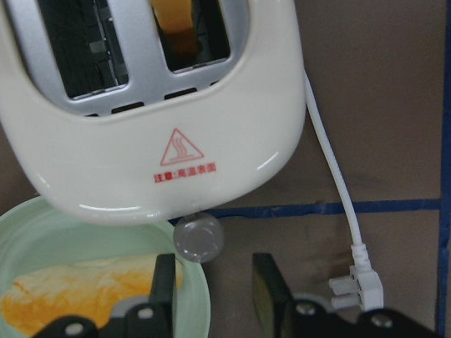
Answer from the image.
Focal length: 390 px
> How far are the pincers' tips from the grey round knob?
2.5 cm.
